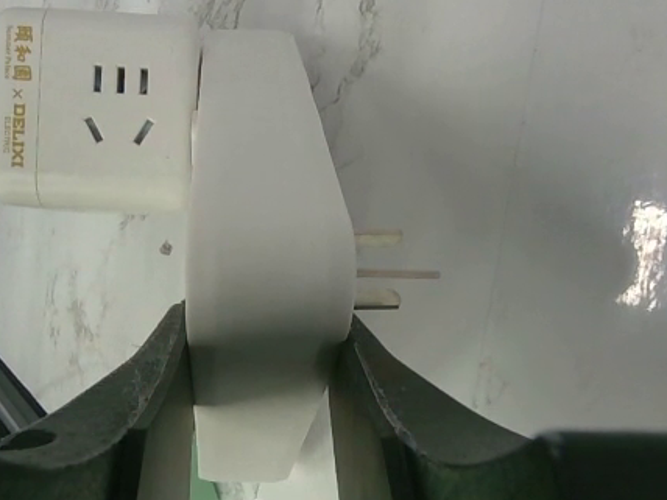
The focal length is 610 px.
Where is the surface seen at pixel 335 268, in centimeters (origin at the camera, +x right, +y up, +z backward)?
(0.0, -0.3, -11.0)

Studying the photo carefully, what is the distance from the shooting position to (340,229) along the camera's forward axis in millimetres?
112

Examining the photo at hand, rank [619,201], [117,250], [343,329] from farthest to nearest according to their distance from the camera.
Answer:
1. [117,250]
2. [619,201]
3. [343,329]

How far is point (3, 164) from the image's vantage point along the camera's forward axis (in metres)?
0.157

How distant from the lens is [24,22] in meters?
0.156

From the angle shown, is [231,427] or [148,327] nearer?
[231,427]

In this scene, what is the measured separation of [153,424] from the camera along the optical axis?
0.082 meters

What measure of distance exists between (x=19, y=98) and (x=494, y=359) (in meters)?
0.145

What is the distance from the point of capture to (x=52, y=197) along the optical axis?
16.3 centimetres

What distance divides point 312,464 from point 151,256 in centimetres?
13.4

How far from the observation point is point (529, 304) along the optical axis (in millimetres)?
157

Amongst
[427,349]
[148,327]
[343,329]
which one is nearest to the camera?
[343,329]

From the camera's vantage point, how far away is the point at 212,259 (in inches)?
4.17

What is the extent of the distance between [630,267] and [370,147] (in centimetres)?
8.4

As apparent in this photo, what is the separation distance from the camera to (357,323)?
0.425ft

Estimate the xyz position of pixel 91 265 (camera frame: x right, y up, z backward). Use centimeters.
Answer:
(-14.1, -0.9, -34.2)

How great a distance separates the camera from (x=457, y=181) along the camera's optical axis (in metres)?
0.171

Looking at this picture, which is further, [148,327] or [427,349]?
[148,327]

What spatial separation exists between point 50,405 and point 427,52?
34.0 cm

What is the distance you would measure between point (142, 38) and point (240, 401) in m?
0.100

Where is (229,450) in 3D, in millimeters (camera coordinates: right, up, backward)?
(-28, -54, -162)

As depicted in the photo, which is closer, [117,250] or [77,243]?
[117,250]

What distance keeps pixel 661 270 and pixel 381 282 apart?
7.7 cm
